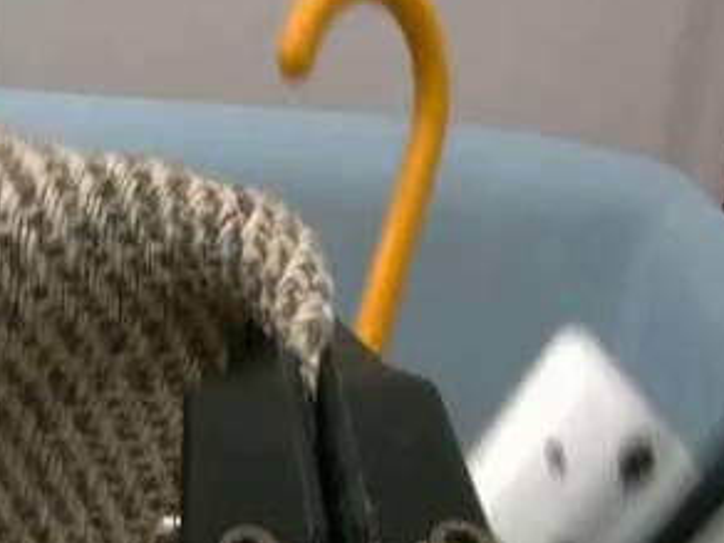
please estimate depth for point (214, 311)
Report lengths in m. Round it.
Maybe 0.15 m.

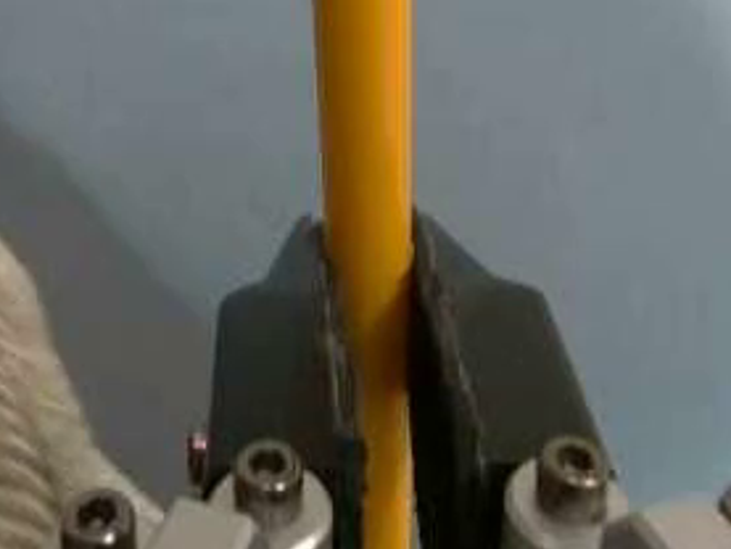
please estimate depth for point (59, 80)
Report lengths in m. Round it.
Maybe 0.50 m.

